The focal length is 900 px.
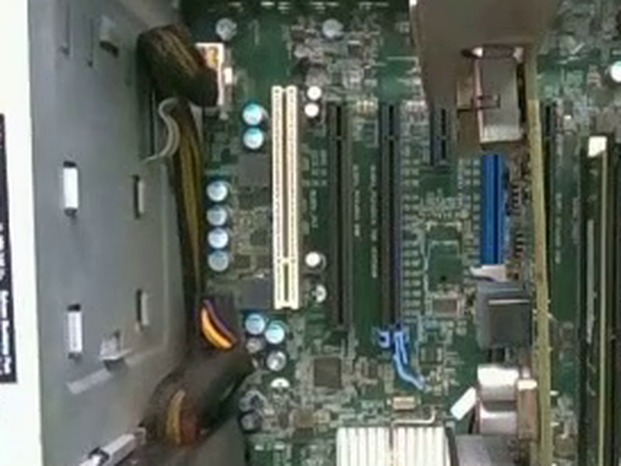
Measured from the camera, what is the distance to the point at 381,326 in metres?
0.358

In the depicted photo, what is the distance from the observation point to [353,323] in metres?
0.360

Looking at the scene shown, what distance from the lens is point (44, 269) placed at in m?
0.231

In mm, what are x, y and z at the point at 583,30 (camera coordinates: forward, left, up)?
(351, -109, 81)

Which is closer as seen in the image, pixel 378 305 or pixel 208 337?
pixel 208 337

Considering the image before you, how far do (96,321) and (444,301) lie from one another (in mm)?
144

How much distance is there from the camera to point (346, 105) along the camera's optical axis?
35.4cm

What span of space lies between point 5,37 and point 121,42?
0.243 feet

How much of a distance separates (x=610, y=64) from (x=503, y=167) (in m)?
0.059

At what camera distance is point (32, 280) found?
0.740 feet

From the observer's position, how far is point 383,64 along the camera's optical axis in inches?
14.19

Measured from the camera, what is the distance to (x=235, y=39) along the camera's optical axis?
0.367 metres

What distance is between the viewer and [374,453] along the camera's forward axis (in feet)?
1.165

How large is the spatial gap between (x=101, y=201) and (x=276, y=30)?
0.124 metres

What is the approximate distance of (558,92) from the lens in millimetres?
352

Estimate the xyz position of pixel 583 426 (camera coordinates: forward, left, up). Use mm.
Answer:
(347, -110, -78)

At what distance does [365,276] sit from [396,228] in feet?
0.075

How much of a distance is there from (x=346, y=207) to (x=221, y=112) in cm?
6.1

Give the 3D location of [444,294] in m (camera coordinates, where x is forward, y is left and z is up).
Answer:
(0.356, -0.054, -0.025)
